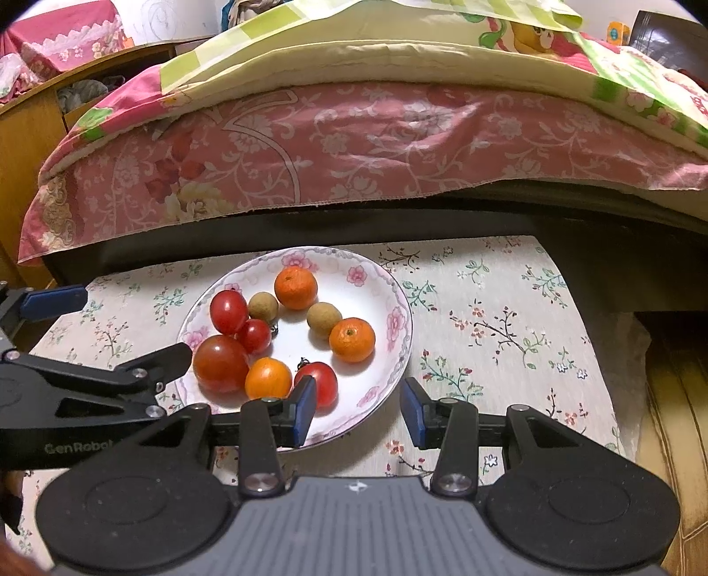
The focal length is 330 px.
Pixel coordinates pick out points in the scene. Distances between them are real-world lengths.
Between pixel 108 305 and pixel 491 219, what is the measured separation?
45.0 centimetres

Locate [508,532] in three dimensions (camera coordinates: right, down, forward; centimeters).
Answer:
(2.5, 3.6, 4.0)

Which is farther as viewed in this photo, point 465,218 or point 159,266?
point 159,266

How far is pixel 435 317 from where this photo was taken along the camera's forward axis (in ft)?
0.88

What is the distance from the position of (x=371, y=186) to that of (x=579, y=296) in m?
0.30

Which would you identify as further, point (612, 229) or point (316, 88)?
point (612, 229)

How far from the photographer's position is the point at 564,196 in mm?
283

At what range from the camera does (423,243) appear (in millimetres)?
322

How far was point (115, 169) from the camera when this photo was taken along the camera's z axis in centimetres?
28.9

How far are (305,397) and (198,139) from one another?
0.29 meters

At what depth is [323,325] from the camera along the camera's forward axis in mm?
244

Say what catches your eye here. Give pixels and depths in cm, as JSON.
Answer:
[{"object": "orange tomato", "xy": [267, 378], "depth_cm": 20.9}, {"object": "plate", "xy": [399, 318], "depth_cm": 23.5}, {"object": "pink floral bedspread", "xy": [354, 146], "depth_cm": 26.9}, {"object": "red cherry tomato", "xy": [325, 380], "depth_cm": 21.0}]

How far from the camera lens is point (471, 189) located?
28.8cm

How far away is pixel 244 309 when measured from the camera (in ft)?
0.76

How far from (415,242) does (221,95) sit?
0.806 feet

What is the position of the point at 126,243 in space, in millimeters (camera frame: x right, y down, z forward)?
(-296, -83, 343)

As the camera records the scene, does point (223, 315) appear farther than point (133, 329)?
No

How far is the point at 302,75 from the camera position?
24.9cm
